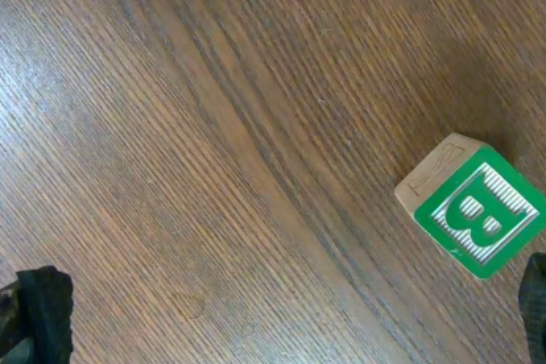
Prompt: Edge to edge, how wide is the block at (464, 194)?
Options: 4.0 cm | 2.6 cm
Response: 4.0 cm

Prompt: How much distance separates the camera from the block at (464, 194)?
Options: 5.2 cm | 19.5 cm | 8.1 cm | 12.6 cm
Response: 12.6 cm

